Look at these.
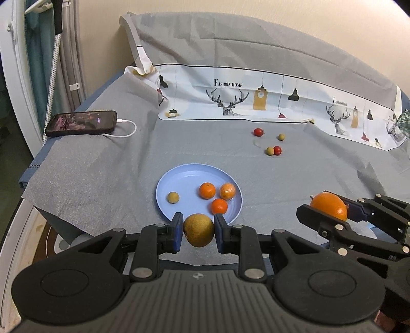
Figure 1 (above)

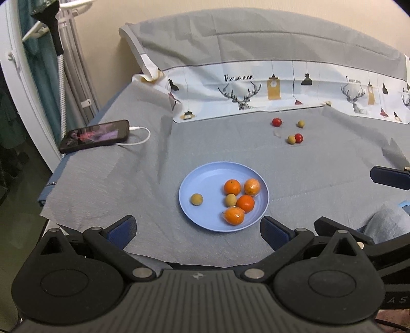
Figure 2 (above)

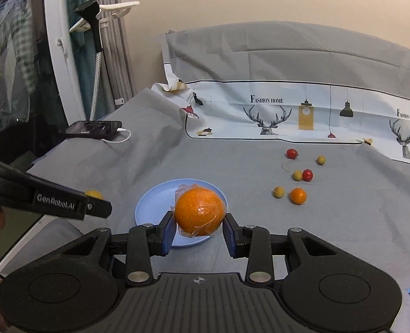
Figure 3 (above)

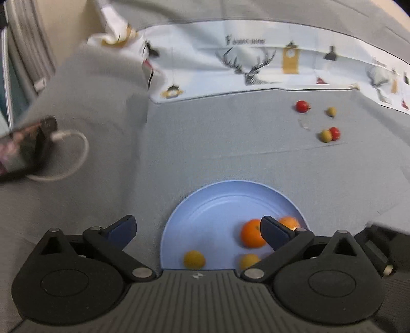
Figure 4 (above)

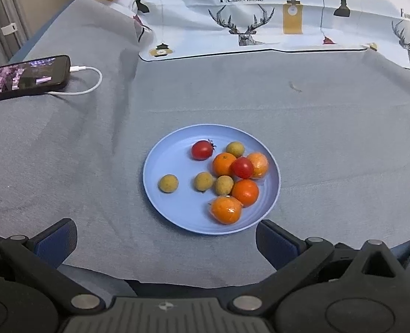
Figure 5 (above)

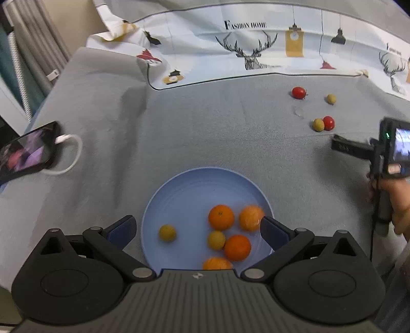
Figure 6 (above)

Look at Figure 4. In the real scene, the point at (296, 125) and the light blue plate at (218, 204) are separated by 10.7 inches, point to point.
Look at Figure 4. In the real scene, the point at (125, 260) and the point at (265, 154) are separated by 12.5 inches, point to point.
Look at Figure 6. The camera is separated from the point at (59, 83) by 9.9 inches.
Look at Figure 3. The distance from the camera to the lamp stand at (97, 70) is 29.6 inches.
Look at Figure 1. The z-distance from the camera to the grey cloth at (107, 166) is 12.8 inches.
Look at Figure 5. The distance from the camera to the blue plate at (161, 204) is 14.6 inches.
